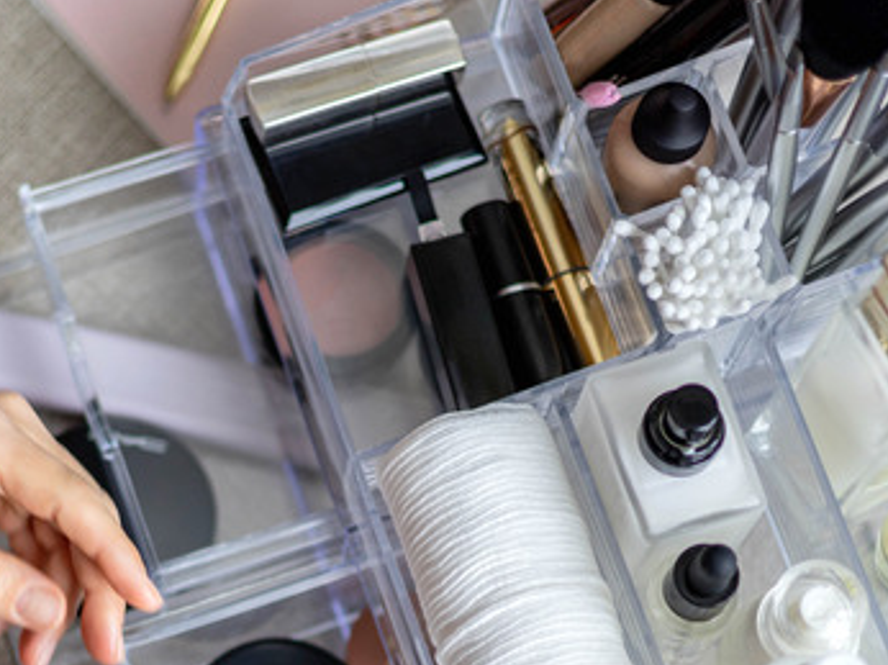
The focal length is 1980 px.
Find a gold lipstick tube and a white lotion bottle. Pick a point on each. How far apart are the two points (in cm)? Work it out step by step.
Gold lipstick tube: at (555, 242), depth ≈ 64.2 cm
White lotion bottle: at (668, 455), depth ≈ 57.9 cm
Offset in the image plane ≈ 7.3 cm
Depth offset = 64.2 - 57.9 = 6.3 cm
Distance = √(offset in the image plane² + depth offset²) = √(7.3² + 6.3²) = 9.6 cm
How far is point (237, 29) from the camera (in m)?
0.80
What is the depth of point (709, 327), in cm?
59.7
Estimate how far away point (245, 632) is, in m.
0.76
